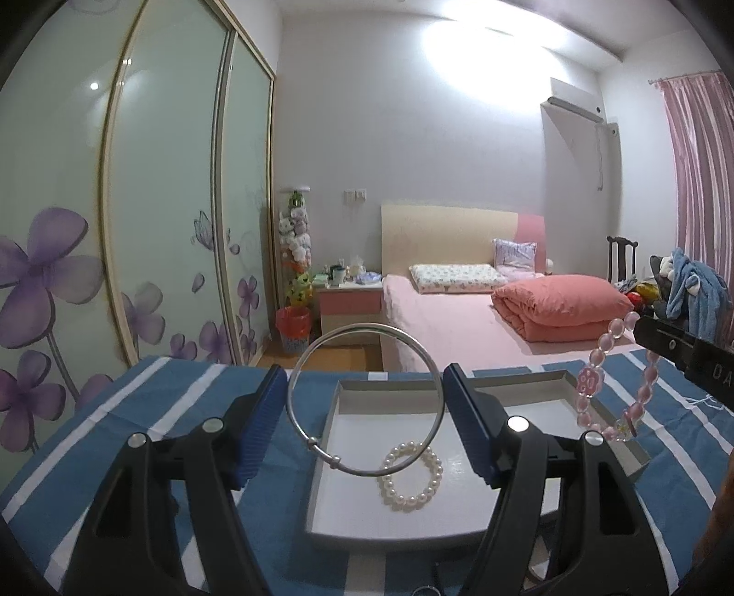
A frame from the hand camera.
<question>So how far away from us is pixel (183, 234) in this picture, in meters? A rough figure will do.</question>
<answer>I'd say 1.04 m.</answer>
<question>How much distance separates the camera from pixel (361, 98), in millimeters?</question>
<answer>Estimated at 1911 mm.</answer>
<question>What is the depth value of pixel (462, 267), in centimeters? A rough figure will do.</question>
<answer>207 cm, roughly.</answer>
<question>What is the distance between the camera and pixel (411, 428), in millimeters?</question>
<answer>It's roughly 294 mm from the lens.</answer>
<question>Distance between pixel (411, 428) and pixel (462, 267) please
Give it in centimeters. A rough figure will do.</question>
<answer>It comes to 194 cm.</answer>
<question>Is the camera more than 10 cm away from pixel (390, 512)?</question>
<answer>Yes</answer>
